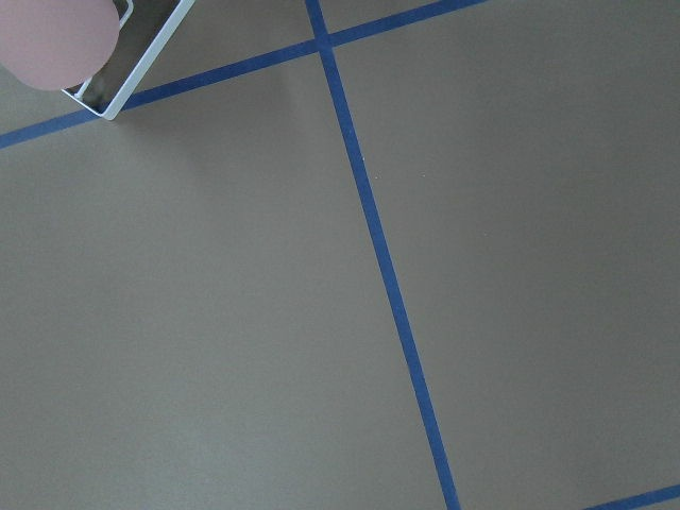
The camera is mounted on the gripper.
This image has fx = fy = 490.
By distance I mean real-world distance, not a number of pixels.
Distance between point (356, 420) and point (436, 89) please Approximately 25.7 cm
How far away from the viewer does point (267, 198) sit? Approximately 37.5 cm
I'd like the distance from the camera to point (147, 180). Approximately 37.7 cm
From where this photo was taken, how far away is point (617, 482)? Approximately 37.8 cm
How far is it from point (345, 231) over to point (617, 482)? Approximately 28.5 cm
Give an estimate of the distance between point (125, 176) and point (147, 180). Approximately 1.7 cm
In this photo, does point (125, 176) lie less than 90 cm from the point the shot was taken from? (yes/no) Yes
What's the camera's distance to point (345, 231)? Approximately 37.5 cm
